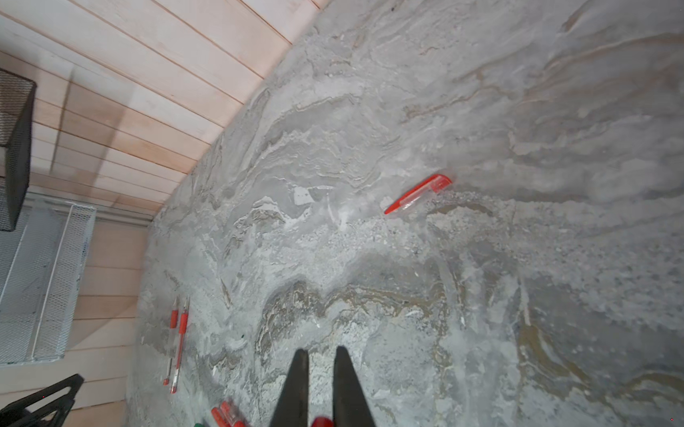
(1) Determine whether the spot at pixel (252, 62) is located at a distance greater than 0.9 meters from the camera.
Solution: No
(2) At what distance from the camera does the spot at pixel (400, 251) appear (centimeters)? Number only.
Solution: 20.6
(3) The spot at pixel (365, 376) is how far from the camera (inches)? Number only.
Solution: 8.1
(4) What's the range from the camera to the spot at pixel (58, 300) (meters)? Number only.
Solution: 0.573
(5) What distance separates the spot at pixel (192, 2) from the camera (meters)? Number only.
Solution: 0.348
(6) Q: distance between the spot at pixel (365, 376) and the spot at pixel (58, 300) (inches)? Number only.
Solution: 30.5
